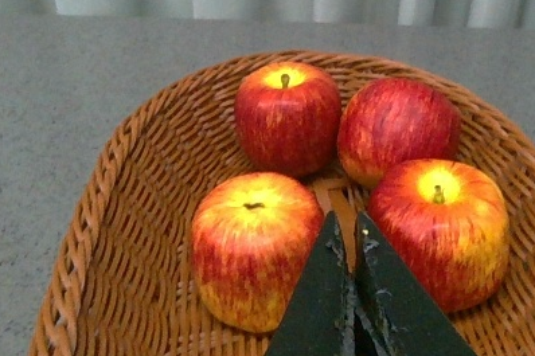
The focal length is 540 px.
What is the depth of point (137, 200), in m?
0.292
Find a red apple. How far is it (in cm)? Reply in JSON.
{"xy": [399, 120], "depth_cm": 29.3}
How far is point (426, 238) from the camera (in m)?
0.235
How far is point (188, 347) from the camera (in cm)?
25.0
